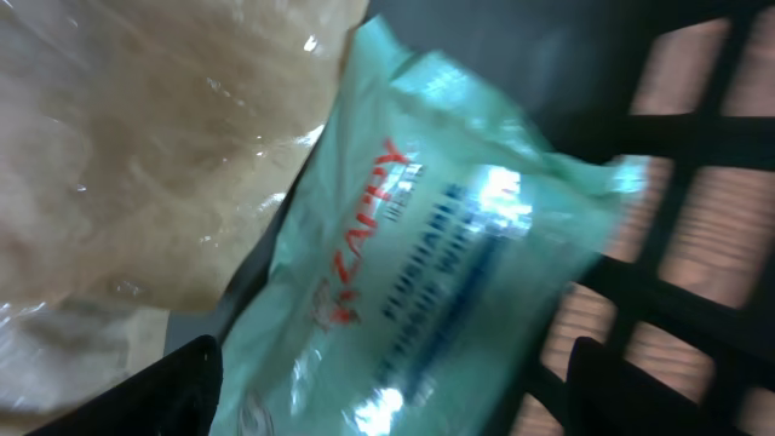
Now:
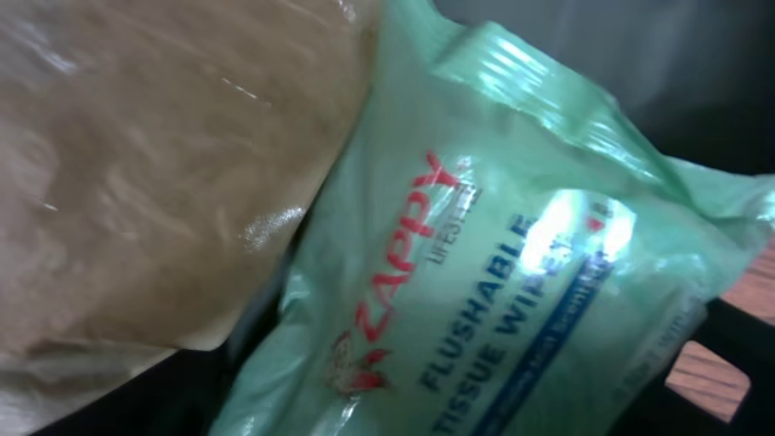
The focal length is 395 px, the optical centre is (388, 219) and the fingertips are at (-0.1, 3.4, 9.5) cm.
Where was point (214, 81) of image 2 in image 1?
[217, 94]
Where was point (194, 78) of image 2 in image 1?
[200, 90]
